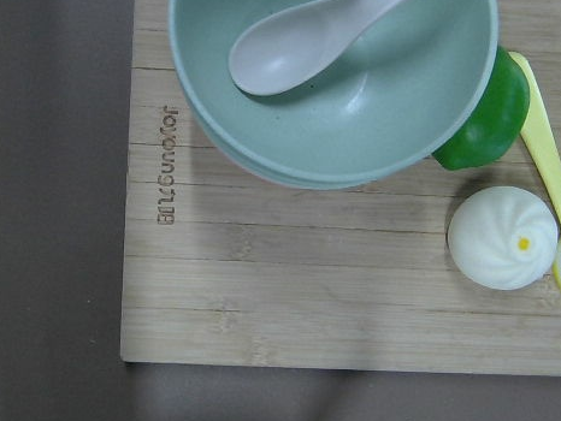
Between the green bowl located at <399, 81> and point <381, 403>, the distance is 20.8 centimetres.
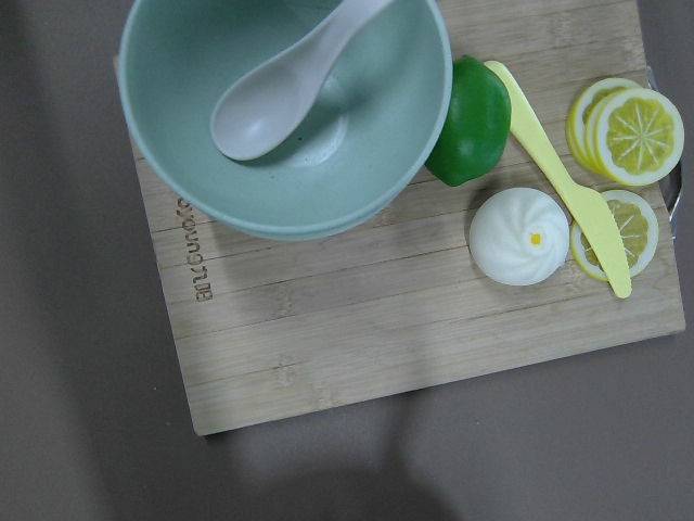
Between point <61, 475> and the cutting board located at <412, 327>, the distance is 24.9 centimetres.
